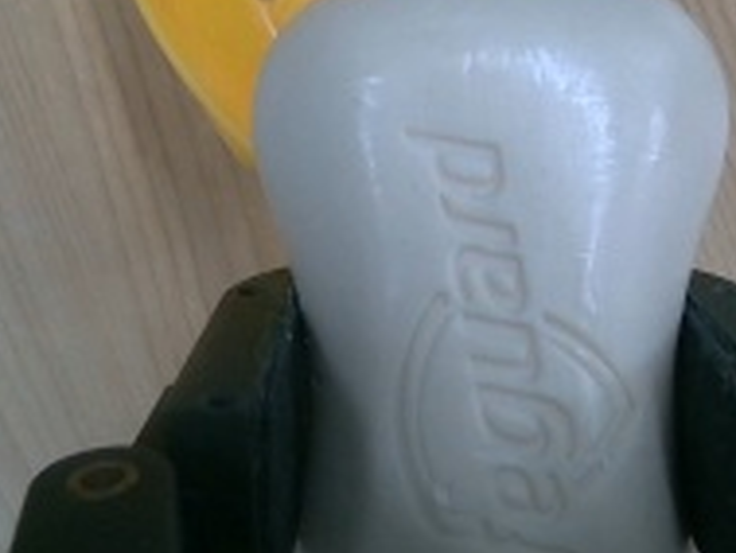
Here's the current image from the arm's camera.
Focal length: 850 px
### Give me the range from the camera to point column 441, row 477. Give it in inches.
2.8 in

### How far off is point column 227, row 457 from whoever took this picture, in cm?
7.0 cm

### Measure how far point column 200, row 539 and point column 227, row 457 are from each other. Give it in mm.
8 mm

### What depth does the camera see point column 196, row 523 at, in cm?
7.2 cm

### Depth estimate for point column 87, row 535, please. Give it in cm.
6.2 cm

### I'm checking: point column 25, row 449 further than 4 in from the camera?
yes

